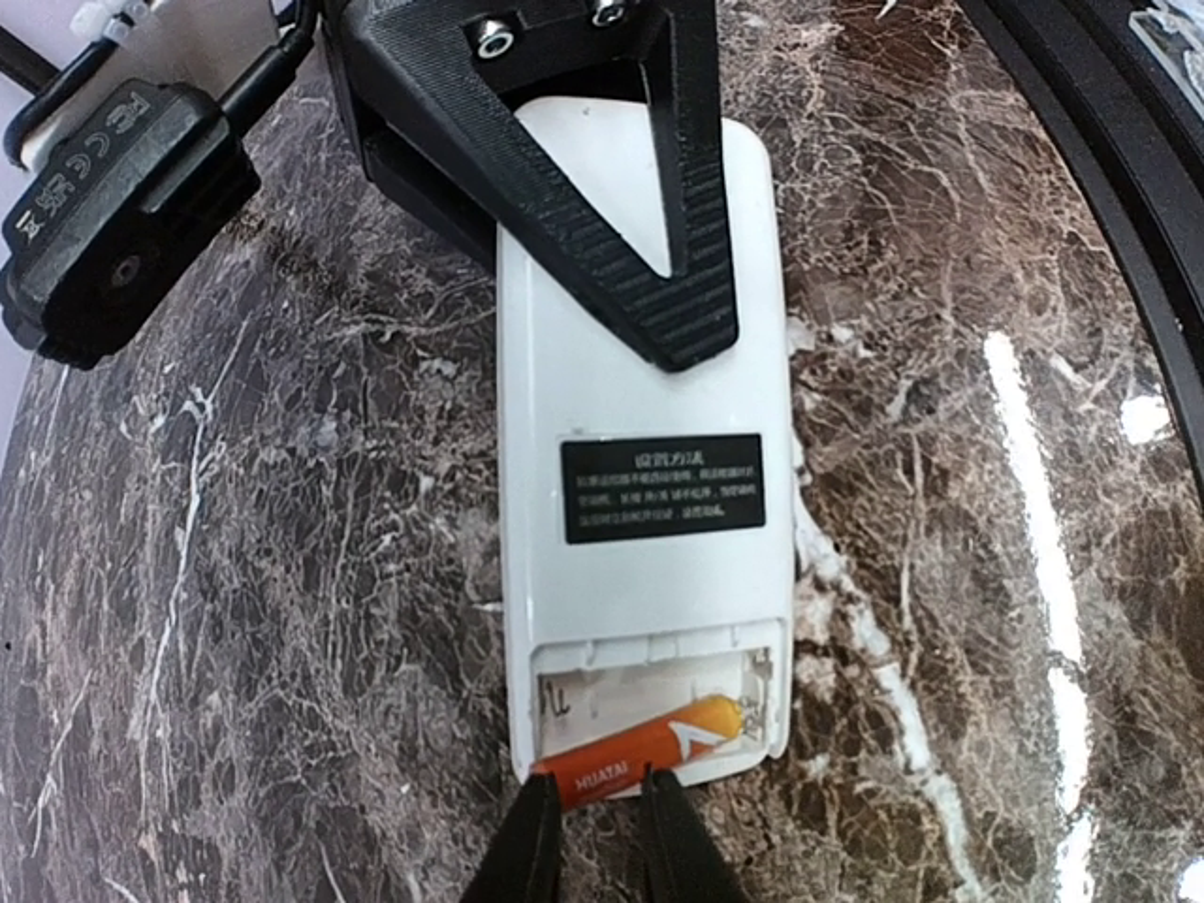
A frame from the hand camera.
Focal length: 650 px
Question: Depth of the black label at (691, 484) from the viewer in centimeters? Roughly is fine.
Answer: around 11 centimeters

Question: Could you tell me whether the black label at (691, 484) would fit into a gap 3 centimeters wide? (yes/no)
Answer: yes

